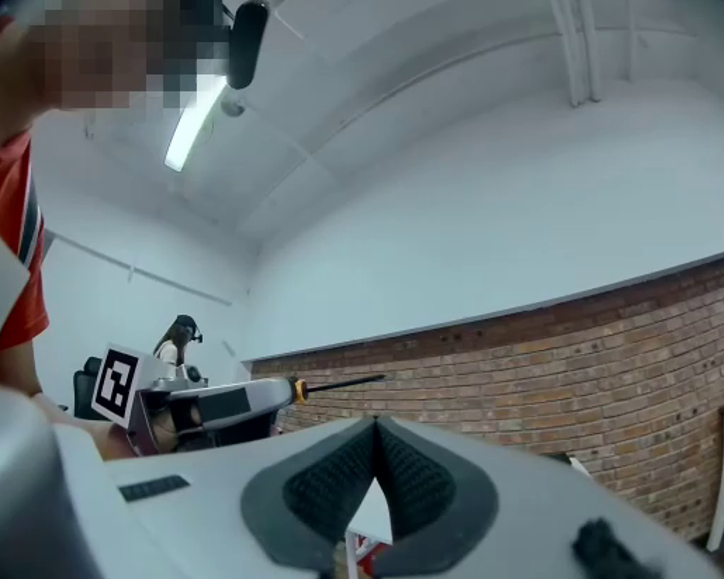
Input: distance camera pixel (314,159)
Use m. Number only.
Output: 1.99
Input: need distance pixel (419,148) to pixel (228,418)
Use m. Number only.
Output: 2.13
Input: For pixel (252,353) and pixel (419,148), which is farther from the camera?
Output: pixel (252,353)
Input: Straight-line distance, pixel (252,353) to pixel (363,183) in m? Number only.
Output: 2.15
Input: Could you work out the distance between pixel (496,146) and pixel (480,151) in m? Number only.
Output: 0.12
Input: So how much further back is pixel (496,146) than pixel (228,418), then in m? Number only.
Output: 1.05
Input: What's the z-distance of pixel (480,151) from the camera in m? Number only.
Output: 1.26
